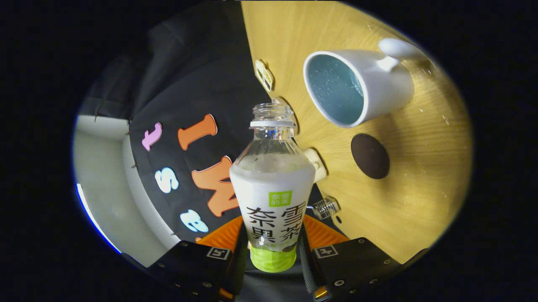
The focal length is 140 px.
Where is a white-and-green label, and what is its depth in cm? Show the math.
Location: (272, 197)
Edge pixels: (268, 200), (291, 198)
Size in pixels = sqrt((291 - 268)^2 + (200 - 198)^2) = 23 px
Actual size: about 1.3 cm
Distance from the camera = focal length * actual size / size in pixels = 140 * 1.3 / 23 = 7.9 cm
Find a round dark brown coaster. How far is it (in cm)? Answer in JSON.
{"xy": [370, 156], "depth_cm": 18.1}
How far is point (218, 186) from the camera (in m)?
0.722
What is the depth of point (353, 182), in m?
0.278
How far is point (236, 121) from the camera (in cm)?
71.5
